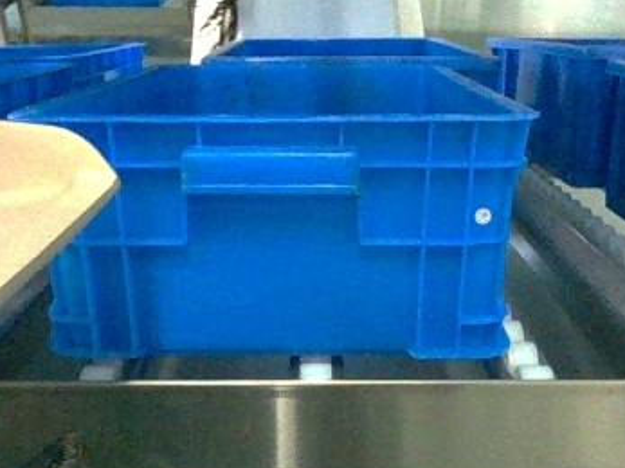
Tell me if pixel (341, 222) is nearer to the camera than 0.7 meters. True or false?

true

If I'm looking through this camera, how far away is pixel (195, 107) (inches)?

~33.7 inches

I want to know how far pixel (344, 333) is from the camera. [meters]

~0.490 meters

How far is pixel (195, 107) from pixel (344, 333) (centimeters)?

~45.3 centimeters

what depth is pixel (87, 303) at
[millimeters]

~476 millimeters

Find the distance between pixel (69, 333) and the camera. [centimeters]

~49.0 centimeters

